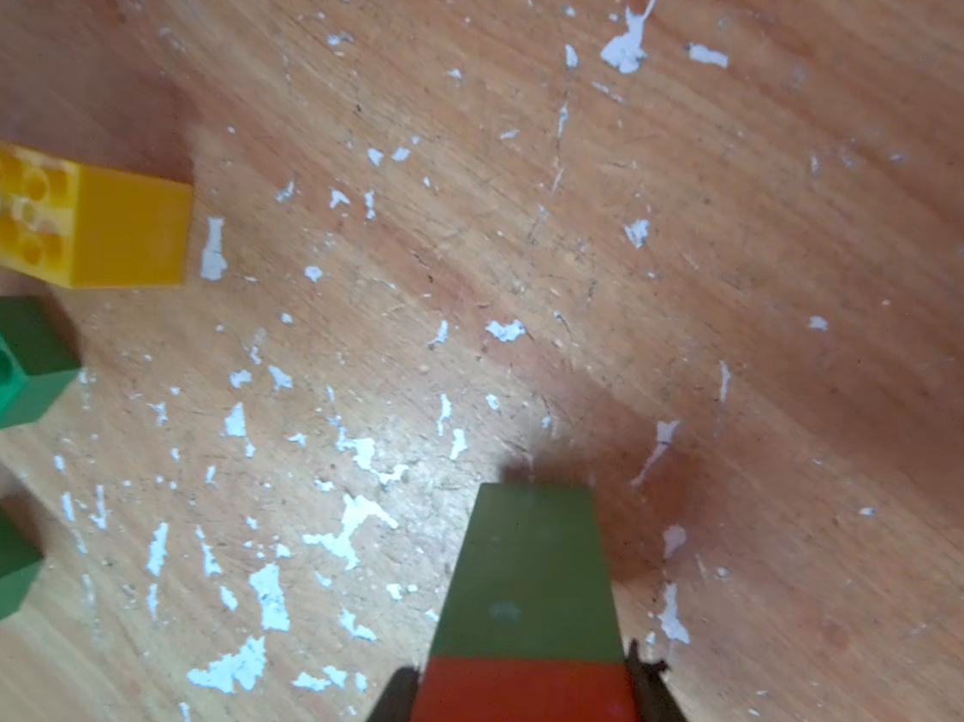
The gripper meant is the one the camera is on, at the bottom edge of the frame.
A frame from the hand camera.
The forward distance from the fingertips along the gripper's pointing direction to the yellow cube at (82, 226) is 9.2 cm.
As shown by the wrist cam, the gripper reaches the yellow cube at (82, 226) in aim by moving up.
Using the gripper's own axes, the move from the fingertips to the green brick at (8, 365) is 17.5 cm to the left, 0.4 cm up and 10.9 cm forward.
